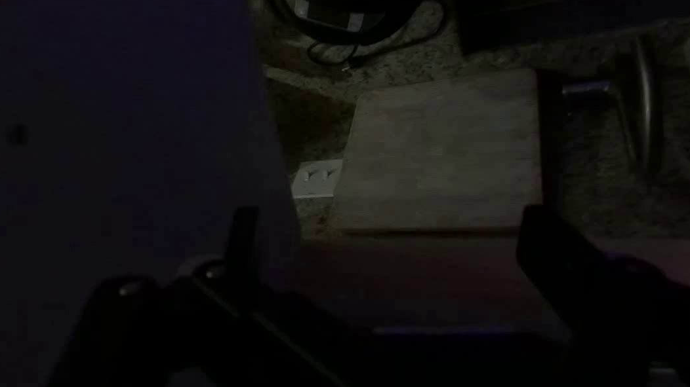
- width of the cutting board at (441, 174) in scene: 375 millimeters
- camera depth of the cutting board at (441, 174): 903 millimeters
